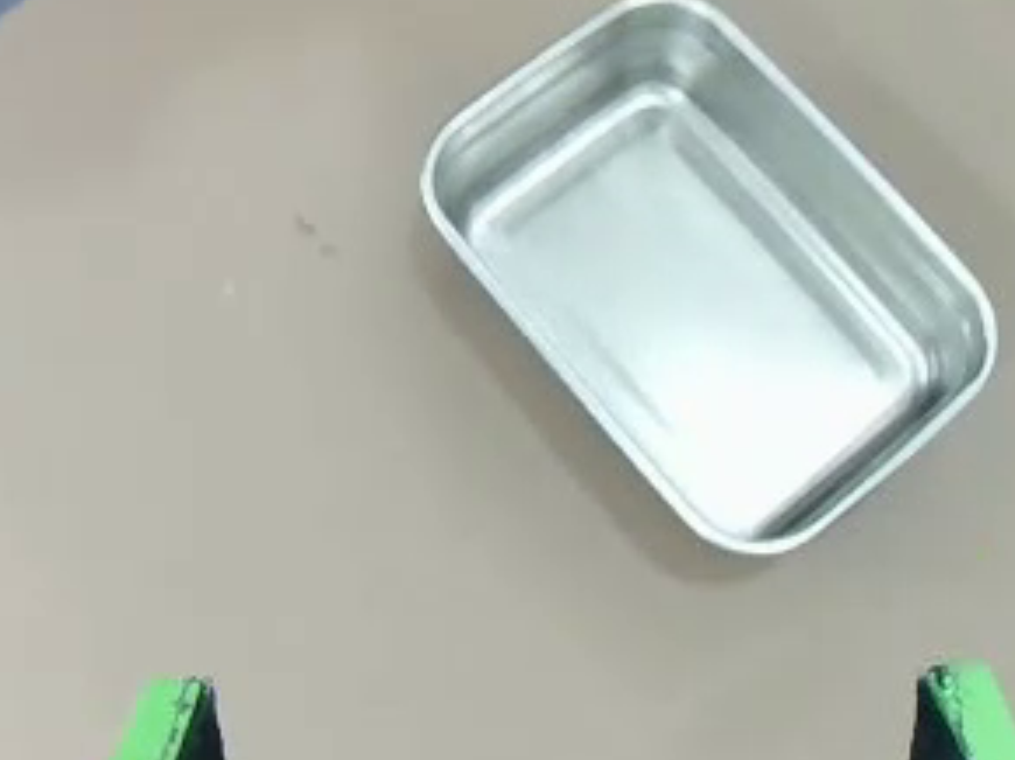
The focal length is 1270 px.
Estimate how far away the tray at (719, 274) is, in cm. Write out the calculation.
Physical size ~ 12.9 cm
Edge pixels: (570, 385), (847, 143)
Size in the image = sqrt((847 - 570)**2 + (385 - 143)**2) = 368 px
Depth = focal length * physical size / size in the image = 1270 * 12.9 / 368 = 44.5 cm
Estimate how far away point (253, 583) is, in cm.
43.9
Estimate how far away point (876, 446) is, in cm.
43.9
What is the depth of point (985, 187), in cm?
47.0
